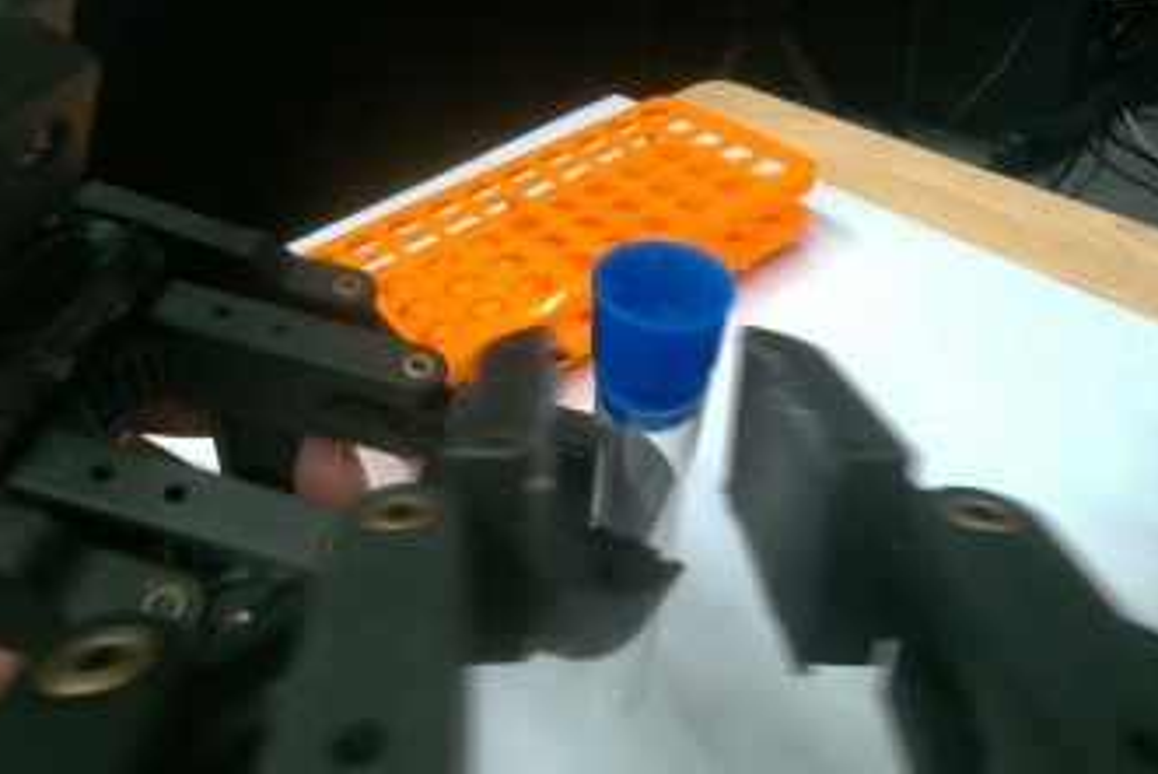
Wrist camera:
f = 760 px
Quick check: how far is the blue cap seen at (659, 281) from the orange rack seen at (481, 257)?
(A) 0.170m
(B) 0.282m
(B)
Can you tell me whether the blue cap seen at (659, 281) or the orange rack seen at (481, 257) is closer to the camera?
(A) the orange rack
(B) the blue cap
(B)
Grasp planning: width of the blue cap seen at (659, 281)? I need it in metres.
0.011m
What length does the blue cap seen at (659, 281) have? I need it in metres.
0.017m
